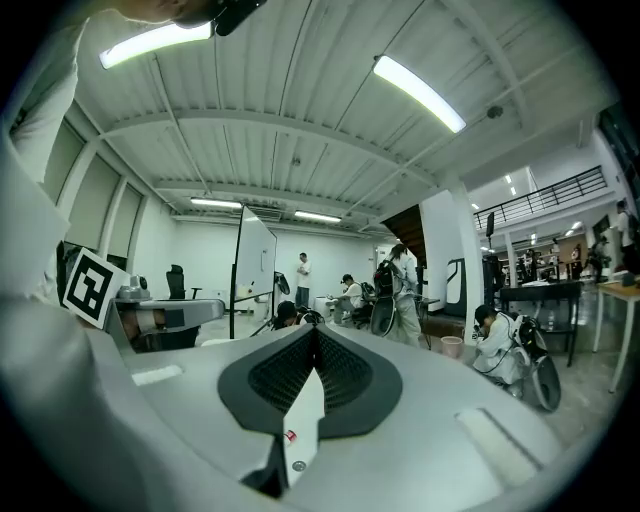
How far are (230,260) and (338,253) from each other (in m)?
3.164

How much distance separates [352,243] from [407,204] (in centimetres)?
226.9

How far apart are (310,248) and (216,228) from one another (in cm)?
277.2

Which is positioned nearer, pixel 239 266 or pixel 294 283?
pixel 239 266

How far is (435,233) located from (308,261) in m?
3.045

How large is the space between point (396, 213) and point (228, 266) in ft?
14.977

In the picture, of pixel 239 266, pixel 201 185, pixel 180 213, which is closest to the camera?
pixel 239 266

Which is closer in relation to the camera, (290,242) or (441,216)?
(441,216)

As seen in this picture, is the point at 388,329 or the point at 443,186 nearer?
the point at 388,329

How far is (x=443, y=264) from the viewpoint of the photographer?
2.447 metres

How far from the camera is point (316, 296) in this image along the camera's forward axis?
423.5 cm

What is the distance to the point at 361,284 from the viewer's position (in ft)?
9.913

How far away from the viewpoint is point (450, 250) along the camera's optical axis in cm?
249.6

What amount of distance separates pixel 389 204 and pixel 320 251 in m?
2.332

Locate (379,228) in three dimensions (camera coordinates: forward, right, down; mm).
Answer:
(4572, 1940, -712)

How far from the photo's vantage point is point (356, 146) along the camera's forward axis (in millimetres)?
1652

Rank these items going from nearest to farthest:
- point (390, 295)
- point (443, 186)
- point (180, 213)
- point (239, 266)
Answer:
point (239, 266), point (390, 295), point (443, 186), point (180, 213)

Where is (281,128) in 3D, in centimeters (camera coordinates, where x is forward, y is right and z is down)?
(139.0, -41.2, -136.9)

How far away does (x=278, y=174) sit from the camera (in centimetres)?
249.2

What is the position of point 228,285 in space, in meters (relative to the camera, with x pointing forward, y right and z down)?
(3.627, -2.397, 0.925)

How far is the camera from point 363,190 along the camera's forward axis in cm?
294.1

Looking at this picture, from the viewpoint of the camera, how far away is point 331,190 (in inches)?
118.16

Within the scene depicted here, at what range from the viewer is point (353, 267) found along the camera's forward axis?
475.8 centimetres
